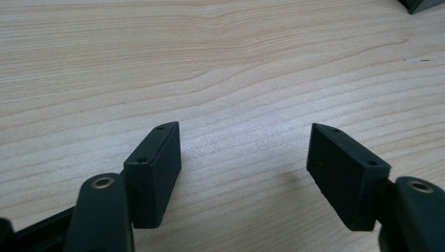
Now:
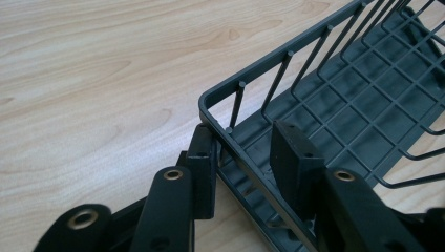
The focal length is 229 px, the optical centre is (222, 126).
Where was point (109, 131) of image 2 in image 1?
out of view
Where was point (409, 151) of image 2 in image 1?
out of view
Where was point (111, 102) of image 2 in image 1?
out of view
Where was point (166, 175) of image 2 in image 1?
on the gripper
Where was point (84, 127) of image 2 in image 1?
out of view
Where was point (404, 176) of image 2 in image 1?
out of view
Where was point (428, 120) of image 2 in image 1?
out of view
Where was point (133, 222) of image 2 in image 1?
on the gripper
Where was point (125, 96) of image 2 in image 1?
out of view
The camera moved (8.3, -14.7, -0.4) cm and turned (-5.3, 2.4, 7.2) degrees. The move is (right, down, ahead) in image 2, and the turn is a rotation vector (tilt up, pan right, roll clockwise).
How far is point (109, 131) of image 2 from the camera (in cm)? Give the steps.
Same point in image 1: out of view, so can't triangulate
Estimated depth ≈ 18.3 cm
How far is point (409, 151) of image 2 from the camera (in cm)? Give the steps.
Same point in image 1: out of view, so can't triangulate
Estimated depth ≈ 19.8 cm
